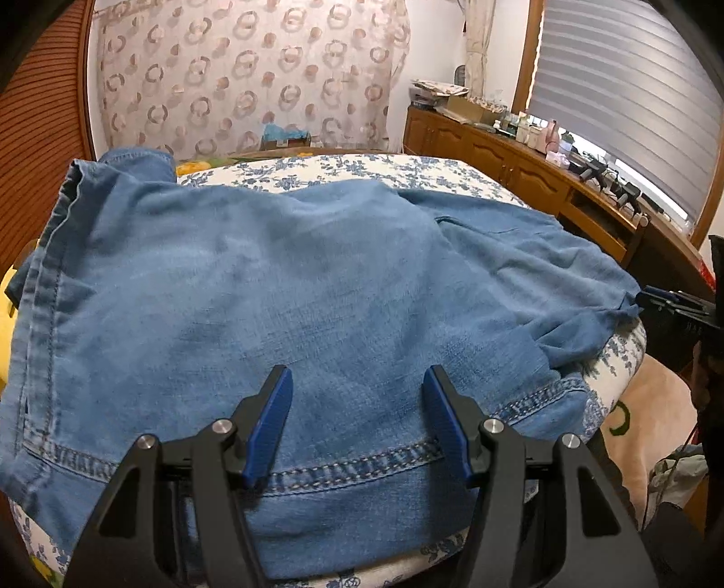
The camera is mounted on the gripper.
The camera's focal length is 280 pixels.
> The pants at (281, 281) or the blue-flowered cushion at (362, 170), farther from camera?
blue-flowered cushion
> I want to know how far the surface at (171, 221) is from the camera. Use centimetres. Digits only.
15.2
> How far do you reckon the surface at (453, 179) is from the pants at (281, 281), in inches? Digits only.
14.3
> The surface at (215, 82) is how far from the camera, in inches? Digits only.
48.5
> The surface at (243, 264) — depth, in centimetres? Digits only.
15.2
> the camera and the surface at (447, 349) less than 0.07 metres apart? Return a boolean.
false
